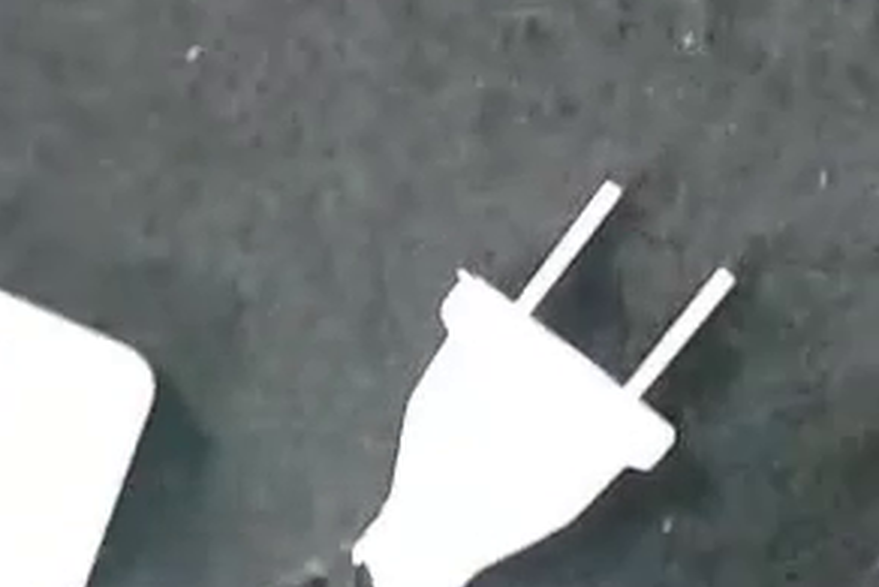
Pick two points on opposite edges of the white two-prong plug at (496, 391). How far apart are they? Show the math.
Actual size ≈ 2.3 cm
Edges: (439, 316), (586, 507)
Size in the image = √((586 − 439)² + (507 − 316)²) = 241 px
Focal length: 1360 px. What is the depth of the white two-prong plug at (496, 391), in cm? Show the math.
Depth = focal length × actual size ÷ size in the image = 1360 × 2.3 ÷ 241 = 13.0 cm
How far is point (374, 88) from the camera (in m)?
0.131
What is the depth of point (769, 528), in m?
0.133
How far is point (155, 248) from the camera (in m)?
0.135
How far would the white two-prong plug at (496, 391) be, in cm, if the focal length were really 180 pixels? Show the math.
Depth = focal length × actual size ÷ size in the image = 180 × 2.3 ÷ 241 = 1.7 cm
